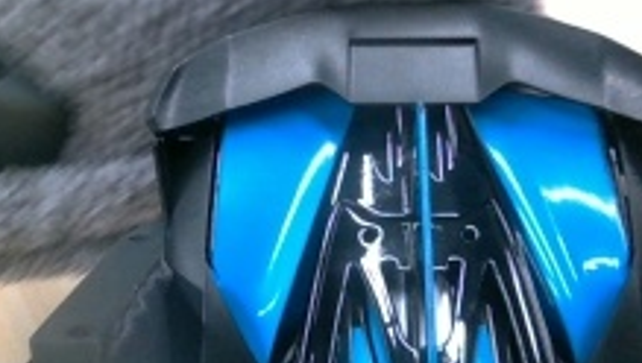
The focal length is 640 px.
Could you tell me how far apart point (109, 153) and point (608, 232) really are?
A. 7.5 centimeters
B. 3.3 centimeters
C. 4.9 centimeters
A.
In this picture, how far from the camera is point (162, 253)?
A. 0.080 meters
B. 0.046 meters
A.
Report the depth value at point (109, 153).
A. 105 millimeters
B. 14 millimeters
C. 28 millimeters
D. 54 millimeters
A.
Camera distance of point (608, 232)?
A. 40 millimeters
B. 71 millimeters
B.
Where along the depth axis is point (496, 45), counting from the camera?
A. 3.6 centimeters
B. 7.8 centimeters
B.
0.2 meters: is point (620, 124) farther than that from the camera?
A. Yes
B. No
B.
